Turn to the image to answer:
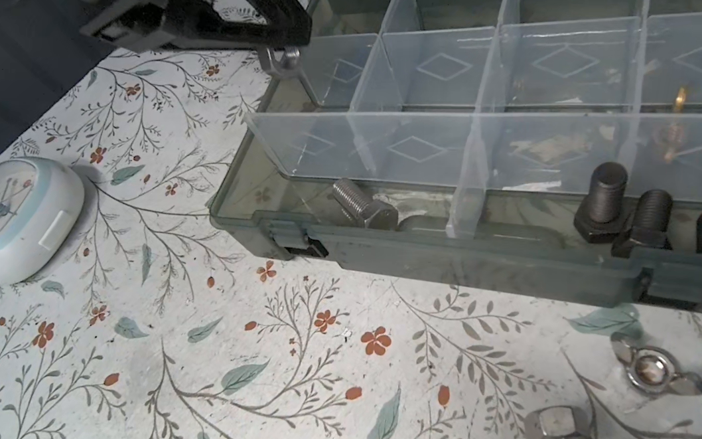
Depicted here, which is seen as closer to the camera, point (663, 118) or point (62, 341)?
point (663, 118)

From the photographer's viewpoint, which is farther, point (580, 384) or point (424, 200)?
point (424, 200)

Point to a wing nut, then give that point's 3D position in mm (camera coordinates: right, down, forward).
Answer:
(652, 368), at (140, 64, 186)

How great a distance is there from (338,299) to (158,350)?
125 mm

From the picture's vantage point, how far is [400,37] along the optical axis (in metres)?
0.278

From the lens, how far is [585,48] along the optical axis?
233 millimetres

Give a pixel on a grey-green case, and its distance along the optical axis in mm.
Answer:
[470, 265], 218 mm

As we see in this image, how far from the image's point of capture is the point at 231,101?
41.4 centimetres

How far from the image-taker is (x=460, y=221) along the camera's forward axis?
0.216 meters

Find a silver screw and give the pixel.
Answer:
(360, 205)

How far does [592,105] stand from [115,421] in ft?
1.106

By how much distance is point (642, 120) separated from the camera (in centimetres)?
18.9

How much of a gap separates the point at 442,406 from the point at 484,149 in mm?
127

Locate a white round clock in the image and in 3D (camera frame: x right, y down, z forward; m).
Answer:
[12,218], at (-0.249, 0.003, 0.365)

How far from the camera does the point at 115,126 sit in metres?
0.458

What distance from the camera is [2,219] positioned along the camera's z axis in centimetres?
37.3

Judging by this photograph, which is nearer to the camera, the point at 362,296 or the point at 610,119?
the point at 610,119

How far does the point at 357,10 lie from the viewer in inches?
13.70

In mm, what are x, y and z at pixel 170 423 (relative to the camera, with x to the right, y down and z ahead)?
(-105, 113, 265)

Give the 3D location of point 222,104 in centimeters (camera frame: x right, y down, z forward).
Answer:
(-10.8, -8.9, 41.7)

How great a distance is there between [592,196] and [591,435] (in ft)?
0.347
